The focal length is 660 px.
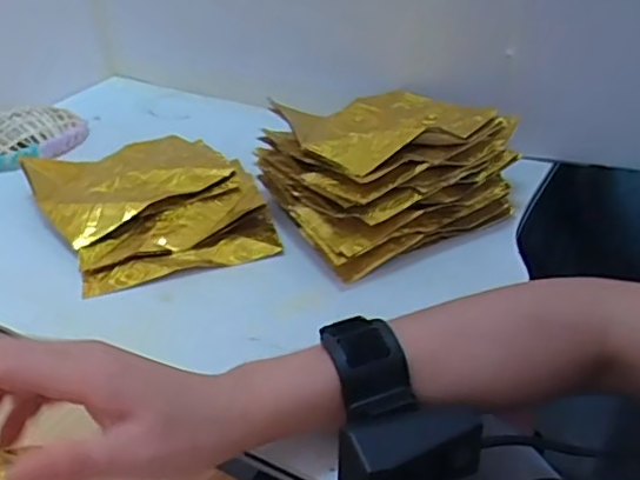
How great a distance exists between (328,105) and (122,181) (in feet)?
0.840

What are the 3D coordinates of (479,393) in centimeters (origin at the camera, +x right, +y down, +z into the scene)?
(8.1, 7.8, 33.8)

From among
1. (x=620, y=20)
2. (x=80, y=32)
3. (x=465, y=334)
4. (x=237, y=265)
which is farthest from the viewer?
(x=80, y=32)

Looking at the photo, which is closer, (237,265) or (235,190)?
(237,265)

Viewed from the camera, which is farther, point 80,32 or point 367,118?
point 80,32

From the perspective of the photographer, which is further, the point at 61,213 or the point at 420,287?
the point at 61,213

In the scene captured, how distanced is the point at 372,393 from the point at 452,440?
0.145 feet

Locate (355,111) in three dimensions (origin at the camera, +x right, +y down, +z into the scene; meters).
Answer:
(0.031, -0.113, 0.578)

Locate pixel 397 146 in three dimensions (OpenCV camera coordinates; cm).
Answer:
(5.6, -6.9, 48.4)

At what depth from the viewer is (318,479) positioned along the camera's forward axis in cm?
33.6

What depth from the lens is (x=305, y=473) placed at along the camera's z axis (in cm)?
34.1

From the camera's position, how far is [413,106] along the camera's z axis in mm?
585

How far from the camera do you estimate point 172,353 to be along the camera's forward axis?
0.420 m

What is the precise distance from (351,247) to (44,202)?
0.884 feet

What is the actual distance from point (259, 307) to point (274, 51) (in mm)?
328

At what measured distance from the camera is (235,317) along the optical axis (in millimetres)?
439

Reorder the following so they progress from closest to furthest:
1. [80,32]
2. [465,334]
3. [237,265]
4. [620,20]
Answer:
1. [465,334]
2. [620,20]
3. [237,265]
4. [80,32]

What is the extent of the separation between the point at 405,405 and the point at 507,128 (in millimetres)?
290

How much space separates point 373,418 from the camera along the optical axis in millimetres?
313

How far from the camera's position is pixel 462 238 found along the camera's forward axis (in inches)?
19.53

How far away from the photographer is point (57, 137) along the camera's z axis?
0.673 meters

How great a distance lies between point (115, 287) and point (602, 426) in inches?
13.23

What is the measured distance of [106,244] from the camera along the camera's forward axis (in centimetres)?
51.3
